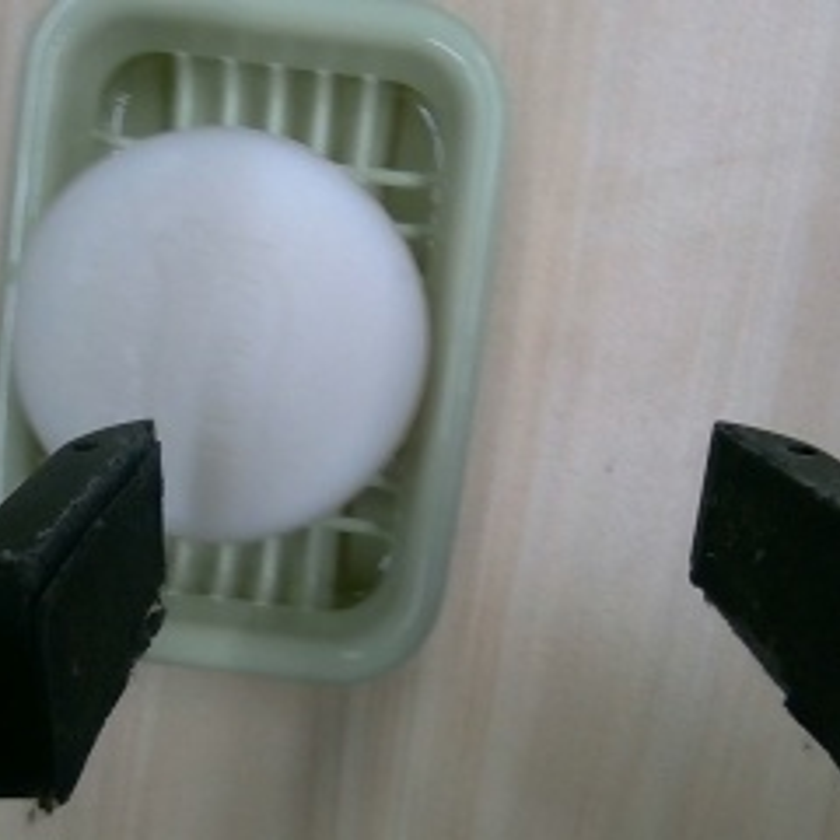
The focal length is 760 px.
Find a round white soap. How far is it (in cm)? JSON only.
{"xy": [222, 302], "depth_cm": 12.4}
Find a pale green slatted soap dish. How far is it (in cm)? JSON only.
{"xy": [362, 78], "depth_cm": 14.4}
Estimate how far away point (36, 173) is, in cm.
13.7
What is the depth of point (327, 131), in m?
0.149
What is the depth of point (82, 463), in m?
0.083
